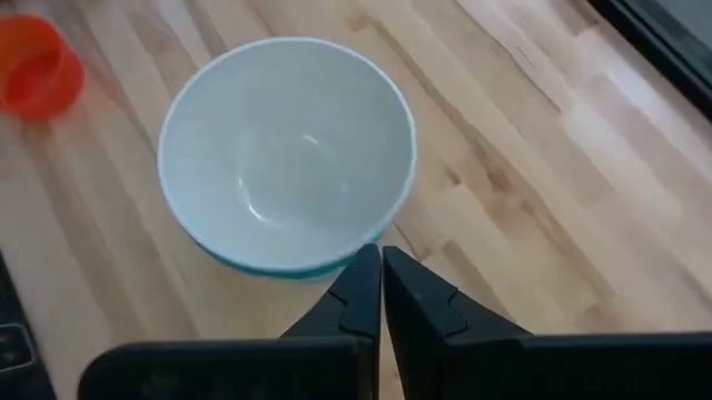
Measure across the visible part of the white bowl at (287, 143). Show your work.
Actual size: about 14.9 cm
Opposite edges: (188, 233), (386, 75)
Size in the image = sqrt((386 - 188)^2 + (233 - 75)^2) = 253 px
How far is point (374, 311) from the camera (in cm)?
6.7
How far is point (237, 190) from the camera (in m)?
0.253
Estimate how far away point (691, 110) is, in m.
0.405
